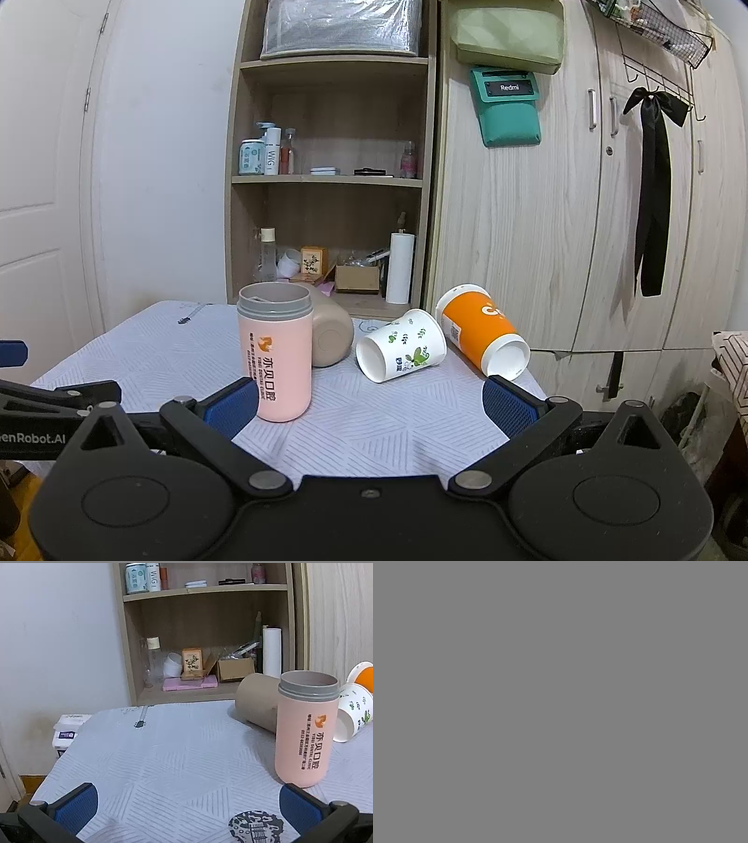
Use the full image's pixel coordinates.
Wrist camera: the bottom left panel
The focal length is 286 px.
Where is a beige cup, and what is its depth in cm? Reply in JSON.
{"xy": [258, 705], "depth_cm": 38.3}
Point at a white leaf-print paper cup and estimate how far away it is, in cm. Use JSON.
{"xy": [354, 716], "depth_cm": 32.8}
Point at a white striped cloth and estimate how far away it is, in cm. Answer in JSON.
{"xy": [167, 758], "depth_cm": 35.9}
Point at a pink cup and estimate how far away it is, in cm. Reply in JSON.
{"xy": [304, 732], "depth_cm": 24.4}
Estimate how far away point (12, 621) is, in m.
1.066
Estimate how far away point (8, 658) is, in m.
1.133
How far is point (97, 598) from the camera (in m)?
1.042
